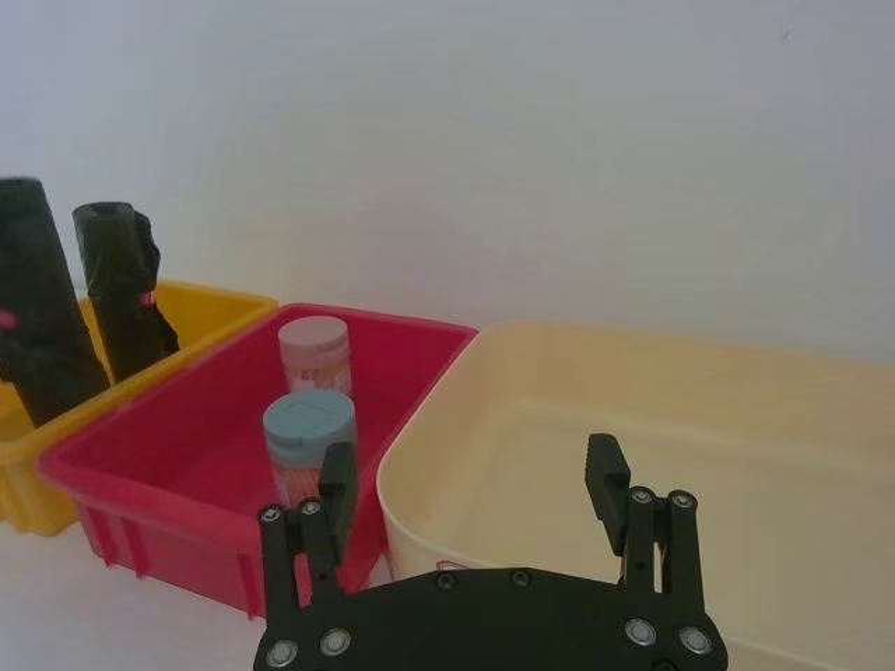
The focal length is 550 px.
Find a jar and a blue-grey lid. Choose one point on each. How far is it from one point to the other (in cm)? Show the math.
Jar: pixel (315, 350), depth ≈ 38.1 cm
Blue-grey lid: pixel (309, 420), depth ≈ 29.4 cm
Offset in the image plane ≈ 4.0 cm
Depth offset = 38.1 - 29.4 = 8.7 cm
Straight-line distance = √(offset in the image plane² + depth offset²) = √(4.0² + 8.7²) = 9.6 cm
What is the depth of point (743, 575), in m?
0.310
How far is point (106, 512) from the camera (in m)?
0.263
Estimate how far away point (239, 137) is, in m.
0.544
